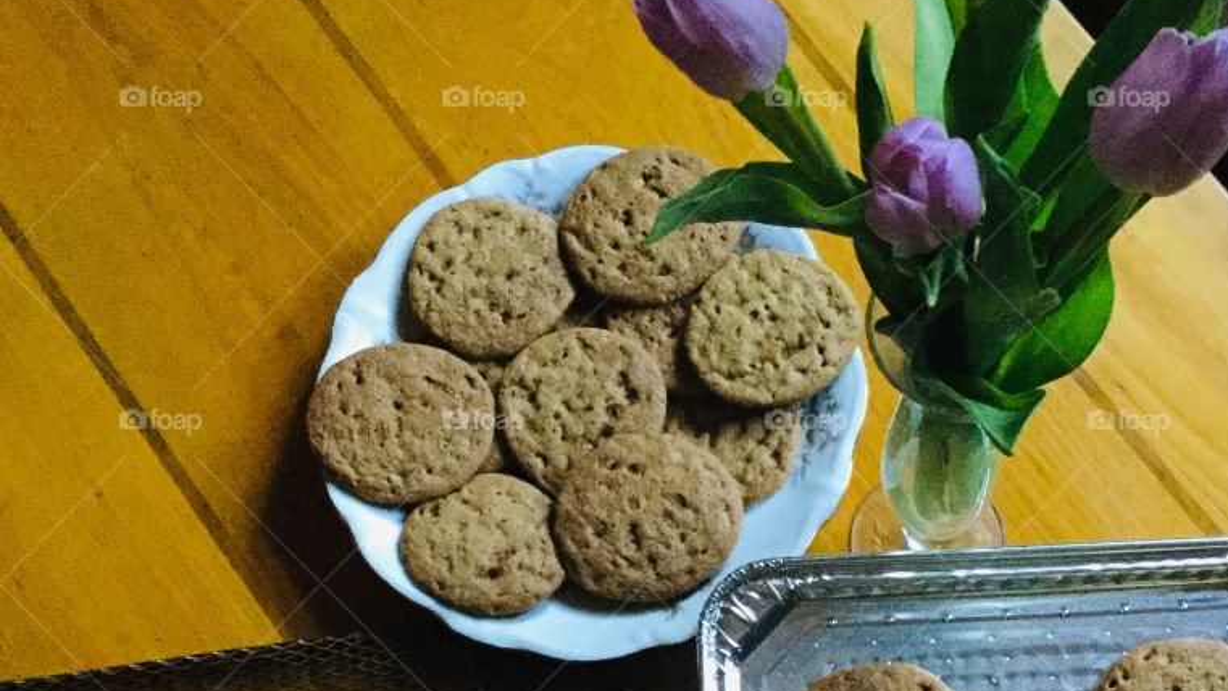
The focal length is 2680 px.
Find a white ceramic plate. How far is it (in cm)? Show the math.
Position in the image: (562, 611)
Edge pixels: (360, 275), (797, 552)
Span in the image = √((797 − 360)² + (552 − 275)²) = 517 px
True span ≈ 21.3 cm
Distance = focal length × true span ÷ span in the image = 2680 × 21.3 ÷ 517 = 110.4 cm
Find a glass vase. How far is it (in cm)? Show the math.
Position in the image: (928, 472)
Edge pixels: (875, 309), (943, 546)
Span in the image = √((943 − 875)² + (546 − 309)²) = 247 px
True span ≈ 9.9 cm
Distance = focal length × true span ÷ span in the image = 2680 × 9.9 ÷ 247 = 107.4 cm
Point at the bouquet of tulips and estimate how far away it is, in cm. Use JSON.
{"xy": [994, 107], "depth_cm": 88.9}
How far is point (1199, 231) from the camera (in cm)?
115.2
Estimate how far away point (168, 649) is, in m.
1.124
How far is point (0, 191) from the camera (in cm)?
117.8
